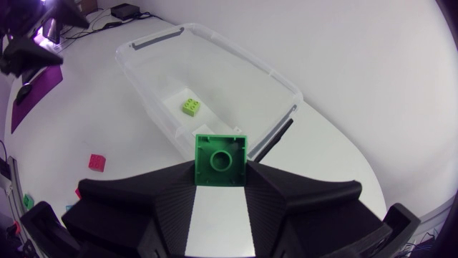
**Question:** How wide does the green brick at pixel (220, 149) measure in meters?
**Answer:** 0.031

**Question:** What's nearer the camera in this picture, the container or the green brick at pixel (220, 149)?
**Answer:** green brick

